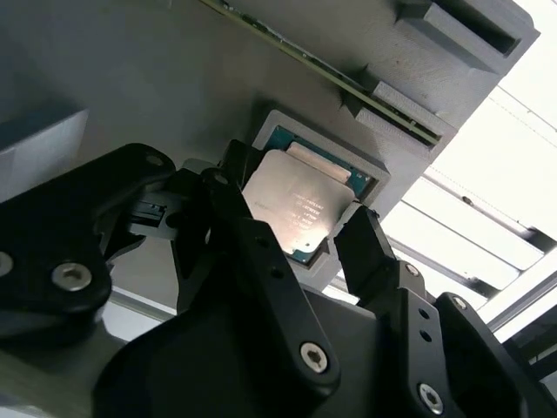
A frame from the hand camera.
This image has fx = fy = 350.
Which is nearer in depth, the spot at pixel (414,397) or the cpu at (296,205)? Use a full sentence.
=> In the comparison between the spot at pixel (414,397) and the cpu at (296,205), the closer to the camera is the spot at pixel (414,397).
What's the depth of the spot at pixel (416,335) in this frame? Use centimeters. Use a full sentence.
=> The range from the camera to the spot at pixel (416,335) is 8.0 cm.
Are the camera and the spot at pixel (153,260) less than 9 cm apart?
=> nope
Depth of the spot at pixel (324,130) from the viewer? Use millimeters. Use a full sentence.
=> Looking through the camera, the spot at pixel (324,130) is about 146 mm away.
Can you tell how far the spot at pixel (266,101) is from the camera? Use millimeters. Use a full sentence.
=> The camera sees the spot at pixel (266,101) at a depth of 141 mm.
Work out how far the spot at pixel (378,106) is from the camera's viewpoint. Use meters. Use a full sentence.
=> Looking through the camera, the spot at pixel (378,106) is about 0.116 m away.
